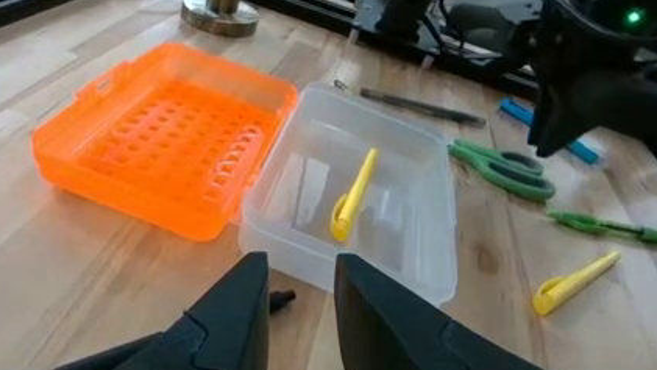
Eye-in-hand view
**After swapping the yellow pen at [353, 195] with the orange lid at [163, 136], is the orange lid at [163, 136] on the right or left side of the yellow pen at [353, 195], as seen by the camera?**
right

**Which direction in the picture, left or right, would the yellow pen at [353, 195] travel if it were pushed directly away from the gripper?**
right

